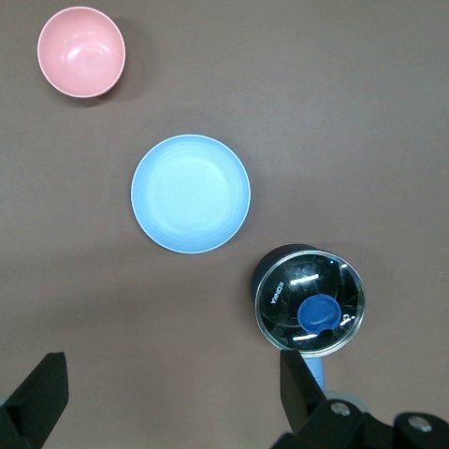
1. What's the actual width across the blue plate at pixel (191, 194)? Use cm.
~20.1cm
